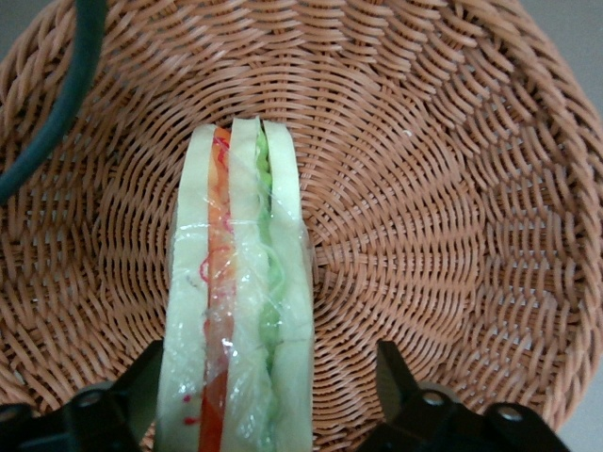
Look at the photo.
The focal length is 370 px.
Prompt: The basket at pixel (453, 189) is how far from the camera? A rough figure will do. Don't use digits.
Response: nineteen centimetres

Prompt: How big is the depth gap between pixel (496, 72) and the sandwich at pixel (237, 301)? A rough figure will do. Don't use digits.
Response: three centimetres

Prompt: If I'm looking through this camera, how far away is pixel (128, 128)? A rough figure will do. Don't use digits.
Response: nineteen centimetres

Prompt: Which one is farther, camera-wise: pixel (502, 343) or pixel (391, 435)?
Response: pixel (502, 343)

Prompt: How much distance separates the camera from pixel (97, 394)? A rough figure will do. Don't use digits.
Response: eleven centimetres

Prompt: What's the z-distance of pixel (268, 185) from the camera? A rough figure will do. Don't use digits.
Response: sixteen centimetres

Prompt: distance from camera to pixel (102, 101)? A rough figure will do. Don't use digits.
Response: eighteen centimetres

